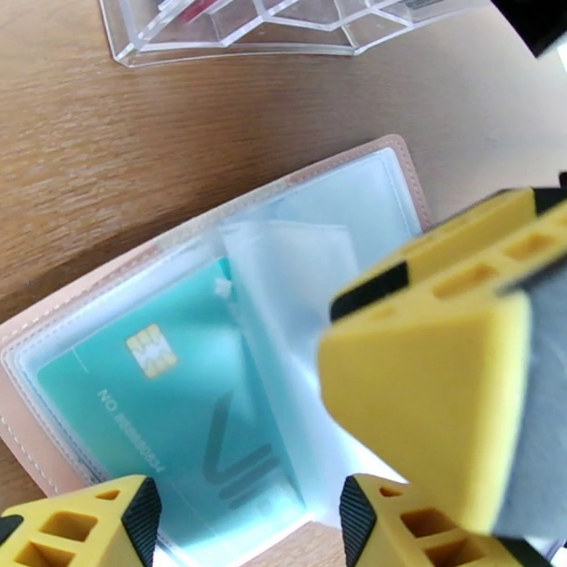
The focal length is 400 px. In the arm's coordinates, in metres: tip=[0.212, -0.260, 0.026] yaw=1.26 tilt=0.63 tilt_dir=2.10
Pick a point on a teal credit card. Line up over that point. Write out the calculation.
Teal credit card: pixel (169, 401)
Where the gripper would land: (235, 462)
Error right in the picture ≈ -0.019 m
Error up in the picture ≈ 0.021 m
Picture right, in the arm's axes = (cos(yaw), sin(yaw)) = (cos(1.26), sin(1.26)) = (0.306, 0.952)
Picture up, in the arm's axes = (-sin(yaw), cos(yaw)) = (-0.952, 0.306)
Move = error right × picture right + error up × picture up = -0.019 × (0.306, 0.952) + 0.021 × (-0.952, 0.306) = (-0.026, -0.012) m
Target = tip + move = (0.212, -0.260) + (-0.026, -0.012) = (0.186, -0.272) m
Distance to move = √((-0.026)² + (-0.012)²) = 0.029 m
Lined up before the move (within 0.02 m)? 0.029 ≥ 0.02, so no
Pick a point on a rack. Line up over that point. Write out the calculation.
Rack: pixel (271, 29)
Where the gripper would land: (235, 462)
Error right in the picture ≈ 0.013 m
Error up in the picture ≈ 0.137 m
Picture right, in the arm's axes = (cos(yaw), sin(yaw)) = (cos(1.26), sin(1.26)) = (0.306, 0.952)
Picture up, in the arm's axes = (-sin(yaw), cos(yaw)) = (-0.952, 0.306)
Move = error right × picture right + error up × picture up = 0.013 × (0.306, 0.952) + 0.137 × (-0.952, 0.306) = (-0.126, 0.054) m
Target = tip + move = (0.212, -0.260) + (-0.126, 0.054) = (0.086, -0.206) m
Distance to move = √((-0.126)² + 0.054²) = 0.137 m
Lined up before the move (within 0.02 m)? 0.137 ≥ 0.02, so no
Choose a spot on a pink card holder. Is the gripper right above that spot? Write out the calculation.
Pink card holder: pixel (1, 359)
Where the gripper would land: (235, 462)
Error right in the picture ≈ -0.062 m
Error up in the picture ≈ 0.033 m
Picture right, in the arm's axes = (cos(yaw), sin(yaw)) = (cos(1.26), sin(1.26)) = (0.306, 0.952)
Picture up, in the arm's axes = (-sin(yaw), cos(yaw)) = (-0.952, 0.306)
Move = error right × picture right + error up × picture up = -0.062 × (0.306, 0.952) + 0.033 × (-0.952, 0.306) = (-0.050, -0.049) m
Target = tip + move = (0.212, -0.260) + (-0.050, -0.049) = (0.162, -0.309) m
Distance to move = √((-0.050)² + (-0.049)²) = 0.070 m
Lined up (within 0.02 m)? 0.070 ≥ 0.02, so no
